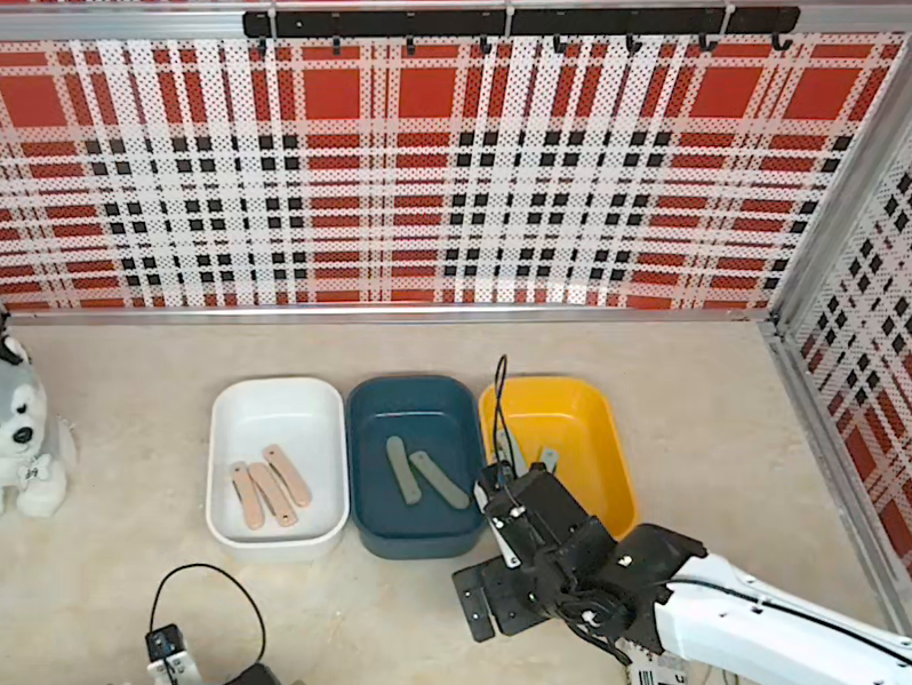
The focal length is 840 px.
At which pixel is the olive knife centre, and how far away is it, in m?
(397, 449), 1.076 m
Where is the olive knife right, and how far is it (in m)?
(456, 496), 1.032 m
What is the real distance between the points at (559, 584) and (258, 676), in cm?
24.8
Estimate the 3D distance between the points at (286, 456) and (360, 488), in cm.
11.1
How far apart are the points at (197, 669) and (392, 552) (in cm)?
29.0
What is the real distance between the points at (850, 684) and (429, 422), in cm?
65.5
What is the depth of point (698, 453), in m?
1.094
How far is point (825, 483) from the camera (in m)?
1.064
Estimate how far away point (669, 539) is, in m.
0.606
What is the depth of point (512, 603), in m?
0.759
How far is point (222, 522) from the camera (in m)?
1.009
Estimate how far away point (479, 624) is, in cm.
77.4
